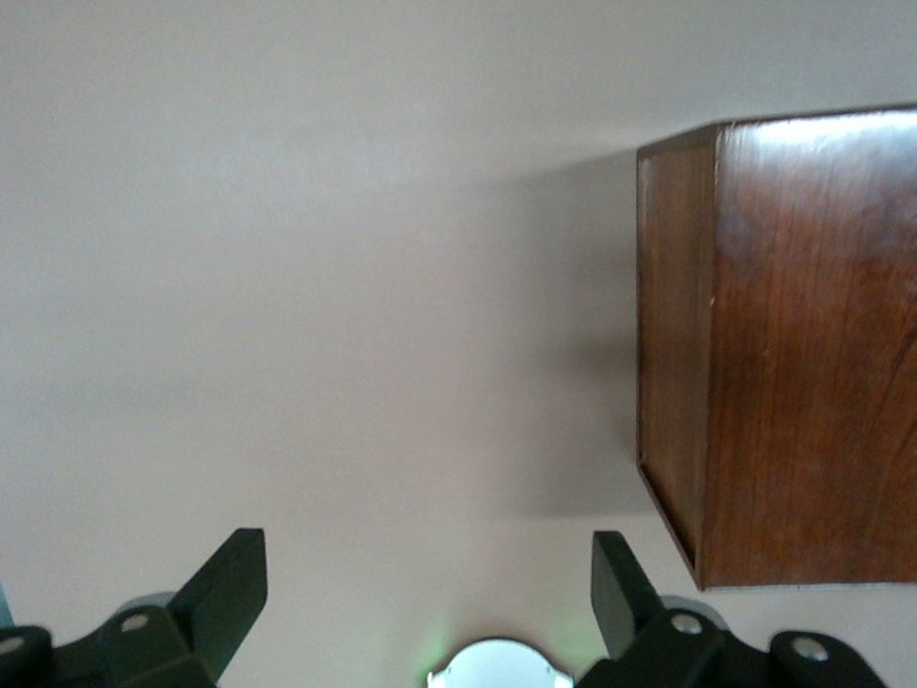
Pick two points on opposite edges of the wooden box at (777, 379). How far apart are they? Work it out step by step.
True size ≈ 33.3 cm
Endpoints: (777, 119), (777, 582)
Size in the image = 582 − 119 = 463 px
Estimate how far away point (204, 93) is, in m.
0.558
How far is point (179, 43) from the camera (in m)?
0.547
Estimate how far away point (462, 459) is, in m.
0.648
